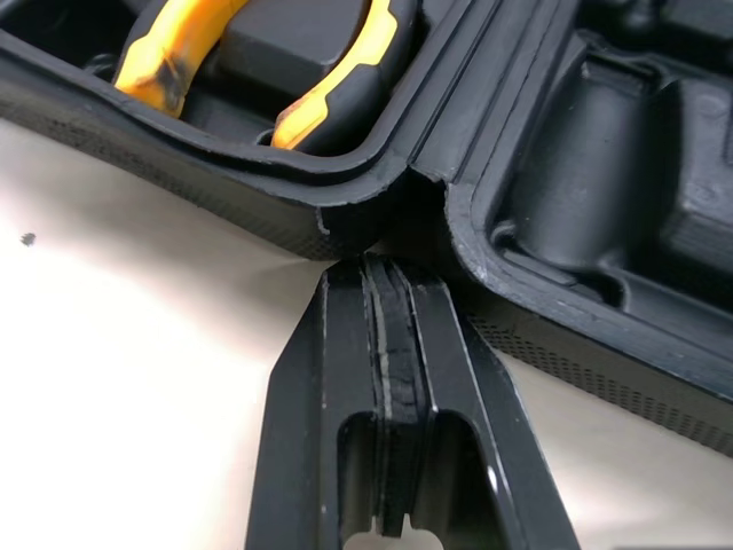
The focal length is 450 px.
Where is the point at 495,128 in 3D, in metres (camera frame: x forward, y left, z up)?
(0.080, -0.023, 0.026)

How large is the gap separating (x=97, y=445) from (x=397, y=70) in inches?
3.65

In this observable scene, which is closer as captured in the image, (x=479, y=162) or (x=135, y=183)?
(x=479, y=162)

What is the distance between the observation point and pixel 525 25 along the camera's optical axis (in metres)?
0.09

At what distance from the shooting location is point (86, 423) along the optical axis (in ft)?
0.28

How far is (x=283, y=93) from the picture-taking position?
0.322 ft

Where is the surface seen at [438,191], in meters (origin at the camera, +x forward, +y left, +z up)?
(0.075, -0.012, 0.014)

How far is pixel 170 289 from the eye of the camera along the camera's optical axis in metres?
0.10

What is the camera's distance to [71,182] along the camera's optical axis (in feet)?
0.35

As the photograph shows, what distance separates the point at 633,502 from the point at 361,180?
78 mm

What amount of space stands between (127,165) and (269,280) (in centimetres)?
4.3

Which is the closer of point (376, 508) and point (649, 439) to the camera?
point (376, 508)

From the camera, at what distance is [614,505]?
8.3 cm

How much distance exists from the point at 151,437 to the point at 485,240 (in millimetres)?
70

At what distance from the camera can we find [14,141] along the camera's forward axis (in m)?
0.11

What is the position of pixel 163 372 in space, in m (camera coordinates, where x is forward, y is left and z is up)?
(0.089, 0.041, -0.020)

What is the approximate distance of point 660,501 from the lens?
83mm

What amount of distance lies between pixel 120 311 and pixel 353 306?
58mm

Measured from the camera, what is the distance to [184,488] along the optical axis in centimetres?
8.0
